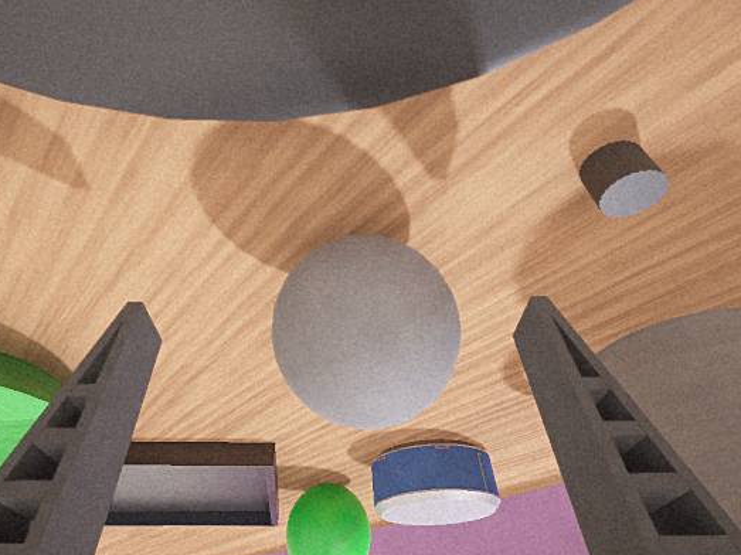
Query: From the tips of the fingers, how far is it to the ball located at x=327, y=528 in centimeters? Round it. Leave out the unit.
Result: 28
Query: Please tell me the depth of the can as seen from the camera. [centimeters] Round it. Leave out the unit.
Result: 27
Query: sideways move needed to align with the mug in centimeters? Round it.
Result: 14 to the right
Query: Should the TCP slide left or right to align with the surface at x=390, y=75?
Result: right
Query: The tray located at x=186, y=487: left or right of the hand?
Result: left
